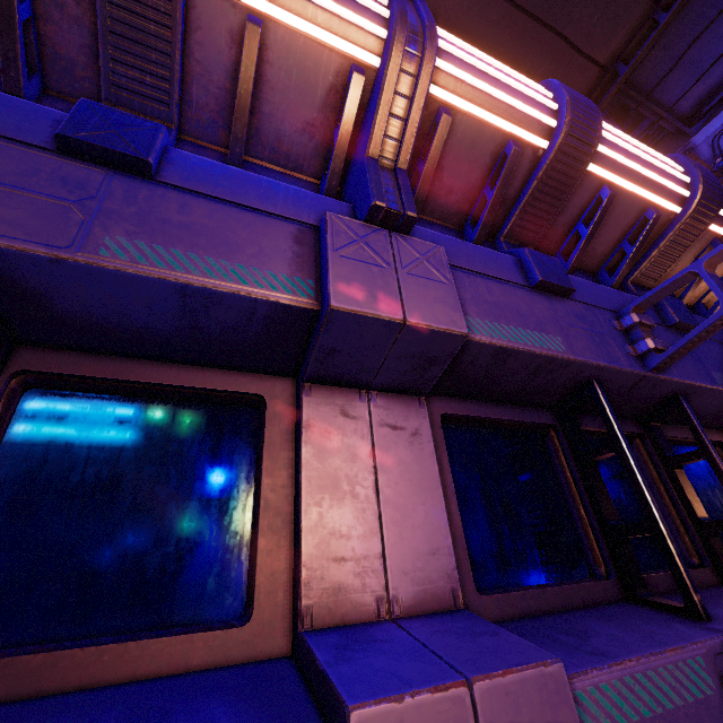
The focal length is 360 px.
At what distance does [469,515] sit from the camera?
2.49m

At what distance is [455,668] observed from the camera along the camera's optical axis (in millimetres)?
1281

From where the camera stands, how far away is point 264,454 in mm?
1983

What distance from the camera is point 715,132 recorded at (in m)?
9.62

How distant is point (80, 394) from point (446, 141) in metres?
3.02

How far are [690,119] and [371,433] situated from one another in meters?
13.2

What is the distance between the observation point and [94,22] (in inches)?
80.8

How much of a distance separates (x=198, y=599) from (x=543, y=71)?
803 centimetres

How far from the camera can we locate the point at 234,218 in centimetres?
206

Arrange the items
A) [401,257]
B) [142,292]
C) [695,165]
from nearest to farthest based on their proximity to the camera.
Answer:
[142,292]
[401,257]
[695,165]

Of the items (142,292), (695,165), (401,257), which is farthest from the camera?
(695,165)

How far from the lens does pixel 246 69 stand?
2.20 metres

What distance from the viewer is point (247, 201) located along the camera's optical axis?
215 cm

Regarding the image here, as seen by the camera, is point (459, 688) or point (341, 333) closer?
point (459, 688)

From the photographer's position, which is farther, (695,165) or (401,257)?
(695,165)

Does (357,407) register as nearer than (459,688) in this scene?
No

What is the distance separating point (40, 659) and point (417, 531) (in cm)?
162

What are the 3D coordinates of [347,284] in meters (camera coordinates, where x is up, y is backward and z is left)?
(0.42, -1.95, 0.08)

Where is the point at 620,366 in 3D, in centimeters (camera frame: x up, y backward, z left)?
(-4, -290, -208)

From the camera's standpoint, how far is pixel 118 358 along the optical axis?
6.36 ft

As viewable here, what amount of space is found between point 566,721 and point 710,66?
1358 cm

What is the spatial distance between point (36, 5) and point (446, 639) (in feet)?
12.4

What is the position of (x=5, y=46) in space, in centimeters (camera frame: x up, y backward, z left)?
(165, -190, 187)
